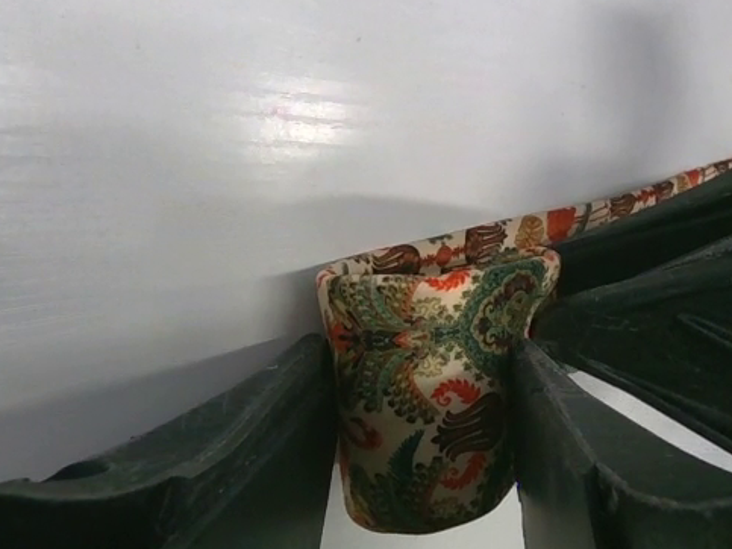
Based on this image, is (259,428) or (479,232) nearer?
(259,428)

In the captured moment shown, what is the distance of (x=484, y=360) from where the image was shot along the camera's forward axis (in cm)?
13.5

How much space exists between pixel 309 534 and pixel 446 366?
41 millimetres

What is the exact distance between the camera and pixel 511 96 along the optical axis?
18.9 cm

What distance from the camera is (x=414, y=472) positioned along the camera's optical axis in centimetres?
13.4

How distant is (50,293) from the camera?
0.378 ft

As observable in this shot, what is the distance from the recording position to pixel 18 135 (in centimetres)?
11.0

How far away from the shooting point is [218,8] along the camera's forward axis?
129 millimetres

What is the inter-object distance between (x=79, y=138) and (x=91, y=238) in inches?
0.66

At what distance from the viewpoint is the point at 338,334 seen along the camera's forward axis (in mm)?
133

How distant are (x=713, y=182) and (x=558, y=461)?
0.488 feet

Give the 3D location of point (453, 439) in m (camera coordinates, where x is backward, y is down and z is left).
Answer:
(-0.134, 0.034, -0.018)

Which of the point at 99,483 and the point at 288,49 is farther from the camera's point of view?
the point at 288,49

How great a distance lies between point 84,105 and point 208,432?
0.200 feet

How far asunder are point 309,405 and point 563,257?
0.340 feet

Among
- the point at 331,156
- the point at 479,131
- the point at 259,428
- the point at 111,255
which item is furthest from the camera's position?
the point at 479,131

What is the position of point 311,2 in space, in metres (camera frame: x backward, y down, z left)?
(-0.142, -0.058, 0.011)

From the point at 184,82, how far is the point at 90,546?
0.09 meters

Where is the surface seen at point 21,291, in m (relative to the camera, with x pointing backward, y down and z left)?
(-0.112, 0.003, 0.055)

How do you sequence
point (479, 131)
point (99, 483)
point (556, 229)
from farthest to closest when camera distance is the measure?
1. point (556, 229)
2. point (479, 131)
3. point (99, 483)

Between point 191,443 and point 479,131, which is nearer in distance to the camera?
point 191,443

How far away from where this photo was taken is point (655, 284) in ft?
0.52

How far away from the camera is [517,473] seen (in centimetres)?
13.2
